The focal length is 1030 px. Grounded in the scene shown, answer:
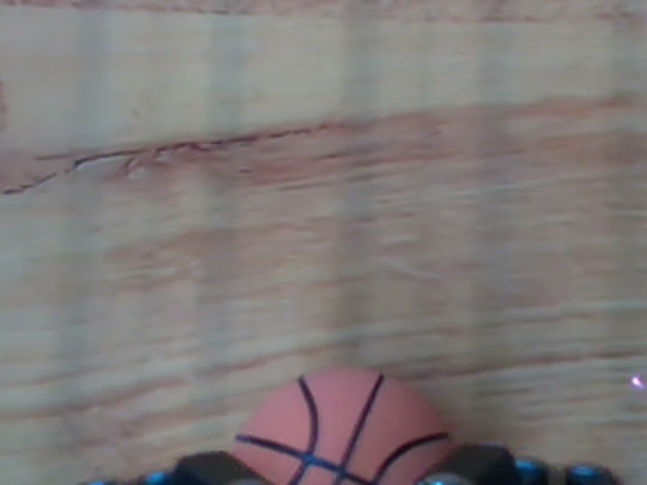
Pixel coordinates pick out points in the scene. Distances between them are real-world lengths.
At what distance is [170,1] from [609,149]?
139mm

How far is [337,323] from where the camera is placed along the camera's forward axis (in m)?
0.302

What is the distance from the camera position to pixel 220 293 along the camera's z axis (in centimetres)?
30.2

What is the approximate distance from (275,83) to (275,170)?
1.03 inches

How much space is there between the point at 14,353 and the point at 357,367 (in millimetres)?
98

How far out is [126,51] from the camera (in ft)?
1.002

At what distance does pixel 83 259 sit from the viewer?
30.2 cm

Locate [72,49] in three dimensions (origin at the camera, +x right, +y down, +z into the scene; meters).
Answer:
(-0.074, -0.057, 0.305)

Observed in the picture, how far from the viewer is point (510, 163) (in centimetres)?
30.4

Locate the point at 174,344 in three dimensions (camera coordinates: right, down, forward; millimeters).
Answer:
(-43, 29, 301)

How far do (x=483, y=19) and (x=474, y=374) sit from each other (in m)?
0.106

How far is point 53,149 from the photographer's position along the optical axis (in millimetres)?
303

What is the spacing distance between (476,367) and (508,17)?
105 millimetres

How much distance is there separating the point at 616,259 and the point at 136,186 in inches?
5.62

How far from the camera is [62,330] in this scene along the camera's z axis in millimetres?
301

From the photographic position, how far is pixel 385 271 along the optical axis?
0.302m

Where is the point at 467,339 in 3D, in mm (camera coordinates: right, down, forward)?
(42, 28, 302)

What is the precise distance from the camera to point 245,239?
30.3 centimetres
